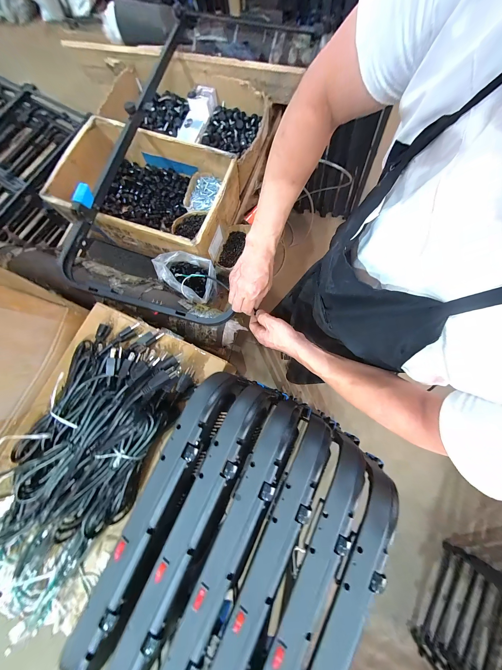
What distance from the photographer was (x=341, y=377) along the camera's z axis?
39.6 cm

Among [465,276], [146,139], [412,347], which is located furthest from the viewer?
[146,139]

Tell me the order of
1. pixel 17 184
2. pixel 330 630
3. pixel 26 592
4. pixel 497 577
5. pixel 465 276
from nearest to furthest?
1. pixel 465 276
2. pixel 330 630
3. pixel 26 592
4. pixel 497 577
5. pixel 17 184

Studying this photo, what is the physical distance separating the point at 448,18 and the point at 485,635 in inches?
90.04

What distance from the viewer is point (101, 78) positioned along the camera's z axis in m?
0.925

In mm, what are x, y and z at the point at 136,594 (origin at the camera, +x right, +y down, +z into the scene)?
(-160, 360, 300)

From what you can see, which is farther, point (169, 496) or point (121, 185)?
point (121, 185)

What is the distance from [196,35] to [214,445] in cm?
132.0

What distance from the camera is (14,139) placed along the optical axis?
4.785 feet

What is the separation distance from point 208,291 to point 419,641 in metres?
1.969

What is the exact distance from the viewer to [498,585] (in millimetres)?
1020

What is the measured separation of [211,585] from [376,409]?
1.148 feet

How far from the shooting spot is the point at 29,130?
1468mm

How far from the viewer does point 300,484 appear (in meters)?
0.332

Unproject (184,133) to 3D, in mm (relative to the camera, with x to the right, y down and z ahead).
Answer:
(-262, -792, 846)

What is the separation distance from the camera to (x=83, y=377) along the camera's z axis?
0.439m

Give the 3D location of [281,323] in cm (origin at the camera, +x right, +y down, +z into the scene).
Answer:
(6.5, -2.3, 45.2)

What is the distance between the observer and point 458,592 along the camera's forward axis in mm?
1151

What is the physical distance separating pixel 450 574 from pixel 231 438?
1.827m

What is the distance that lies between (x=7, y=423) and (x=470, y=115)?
2.588 ft

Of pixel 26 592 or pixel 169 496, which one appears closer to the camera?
pixel 169 496

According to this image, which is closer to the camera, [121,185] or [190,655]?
[190,655]

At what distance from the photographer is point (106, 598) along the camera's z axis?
298mm
